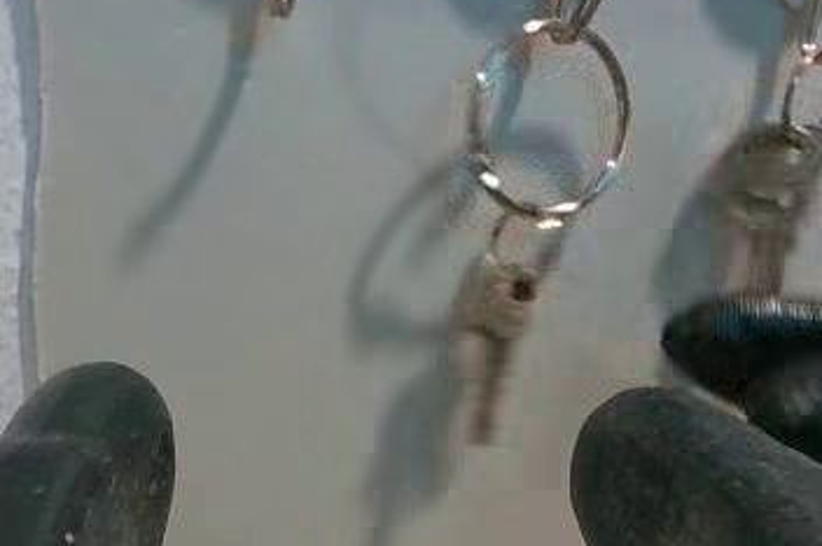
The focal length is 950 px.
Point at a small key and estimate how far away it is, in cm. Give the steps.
Position in the image: (778, 164)
Opposite edges: (745, 266), (792, 124)
Apparent span = sqrt((792 - 745)^2 + (266 - 124)^2) = 150 px
Actual span: about 3.6 cm
Depth = focal length * actual span / apparent span = 950 * 3.6 / 150 = 22.8 cm
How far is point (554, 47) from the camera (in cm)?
21.9
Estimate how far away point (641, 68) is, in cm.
22.3
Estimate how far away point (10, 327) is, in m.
0.220
